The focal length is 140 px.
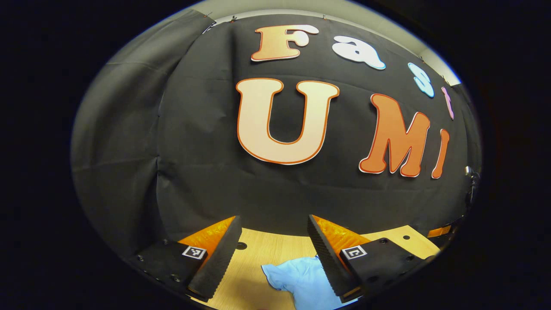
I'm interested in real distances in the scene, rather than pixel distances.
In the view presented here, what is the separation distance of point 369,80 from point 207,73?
0.672 metres

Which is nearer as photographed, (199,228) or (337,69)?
(337,69)

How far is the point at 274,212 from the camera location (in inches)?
20.43

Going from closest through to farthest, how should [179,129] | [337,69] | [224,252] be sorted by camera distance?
[224,252] → [337,69] → [179,129]

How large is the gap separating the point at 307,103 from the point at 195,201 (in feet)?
1.982

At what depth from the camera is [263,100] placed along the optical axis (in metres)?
0.443

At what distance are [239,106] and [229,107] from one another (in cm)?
7.3

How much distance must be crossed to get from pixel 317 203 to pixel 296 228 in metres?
0.181

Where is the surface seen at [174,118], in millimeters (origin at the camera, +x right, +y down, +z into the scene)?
(-405, -178, 430)

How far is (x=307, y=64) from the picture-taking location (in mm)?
386

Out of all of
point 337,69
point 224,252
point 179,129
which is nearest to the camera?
point 224,252

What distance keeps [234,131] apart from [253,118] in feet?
0.338

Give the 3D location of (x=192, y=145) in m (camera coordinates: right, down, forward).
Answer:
(-0.323, -0.054, 0.471)

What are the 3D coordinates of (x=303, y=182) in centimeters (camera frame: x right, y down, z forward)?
(9.7, 9.7, 45.5)

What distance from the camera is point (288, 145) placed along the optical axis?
16.95 inches

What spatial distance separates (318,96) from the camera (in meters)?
0.383

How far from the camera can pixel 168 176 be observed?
0.431 metres

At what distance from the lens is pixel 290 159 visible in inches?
16.94

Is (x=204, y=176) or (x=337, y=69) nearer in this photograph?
(x=337, y=69)

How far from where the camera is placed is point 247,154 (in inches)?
18.90

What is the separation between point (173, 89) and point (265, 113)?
445 millimetres

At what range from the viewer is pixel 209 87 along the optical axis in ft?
1.598

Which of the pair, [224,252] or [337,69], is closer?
[224,252]
